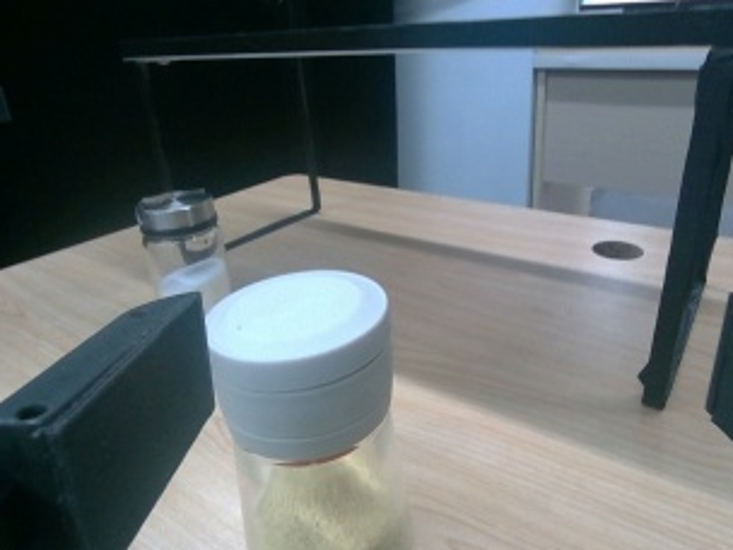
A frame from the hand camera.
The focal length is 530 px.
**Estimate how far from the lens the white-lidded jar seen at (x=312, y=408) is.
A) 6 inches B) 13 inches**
A

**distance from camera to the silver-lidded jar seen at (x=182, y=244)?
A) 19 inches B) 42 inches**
A

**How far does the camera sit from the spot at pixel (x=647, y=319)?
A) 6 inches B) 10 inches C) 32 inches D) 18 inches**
D

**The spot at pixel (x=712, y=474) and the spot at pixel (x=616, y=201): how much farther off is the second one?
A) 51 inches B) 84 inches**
B

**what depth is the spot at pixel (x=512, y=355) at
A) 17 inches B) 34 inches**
A

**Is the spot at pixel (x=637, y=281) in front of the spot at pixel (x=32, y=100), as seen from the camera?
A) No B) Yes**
B

